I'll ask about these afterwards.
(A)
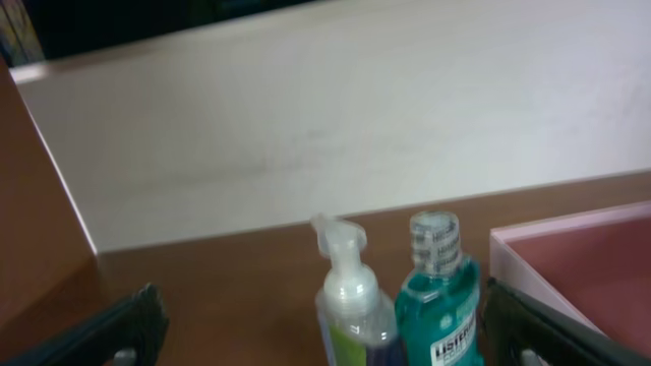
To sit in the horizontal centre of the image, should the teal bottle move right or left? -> Left.
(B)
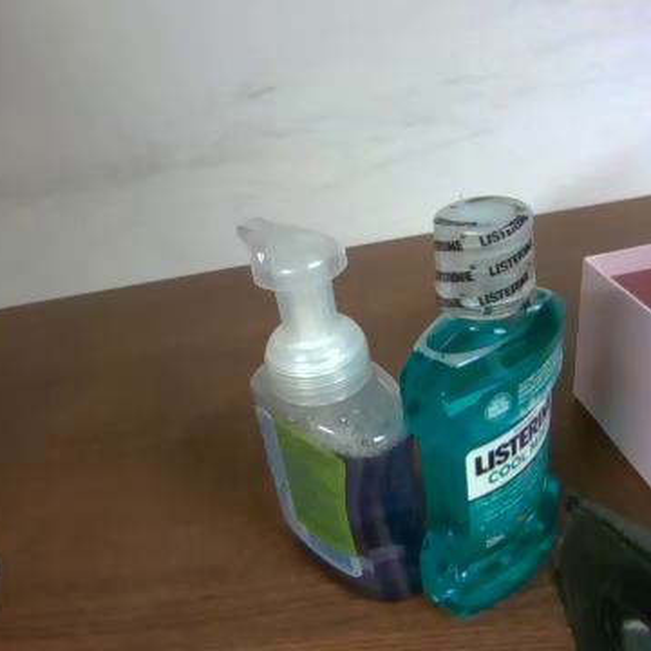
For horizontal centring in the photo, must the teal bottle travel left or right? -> Left.
